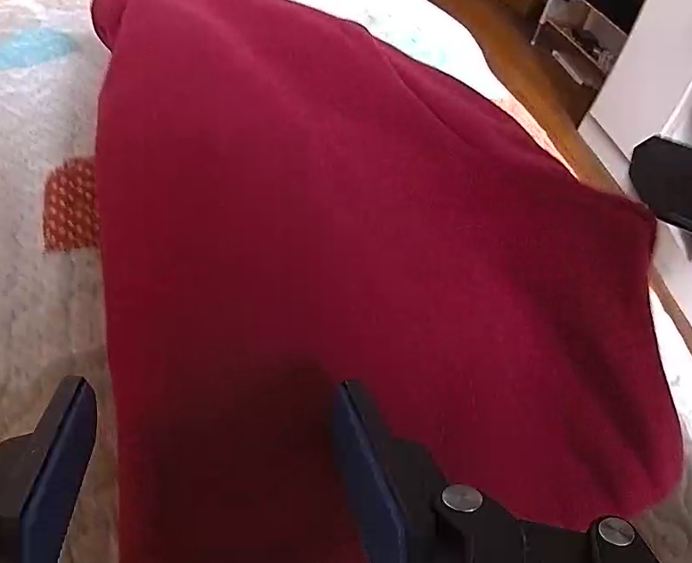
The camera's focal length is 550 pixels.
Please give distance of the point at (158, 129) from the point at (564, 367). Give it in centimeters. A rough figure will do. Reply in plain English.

Looks like 15 centimetres.

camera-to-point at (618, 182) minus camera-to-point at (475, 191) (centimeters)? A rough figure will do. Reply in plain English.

128 centimetres more distance.

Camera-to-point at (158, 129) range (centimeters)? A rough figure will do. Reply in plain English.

The point at (158, 129) sits about 16 centimetres away.

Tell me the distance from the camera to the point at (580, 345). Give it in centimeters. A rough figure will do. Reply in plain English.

I'd say 17 centimetres.

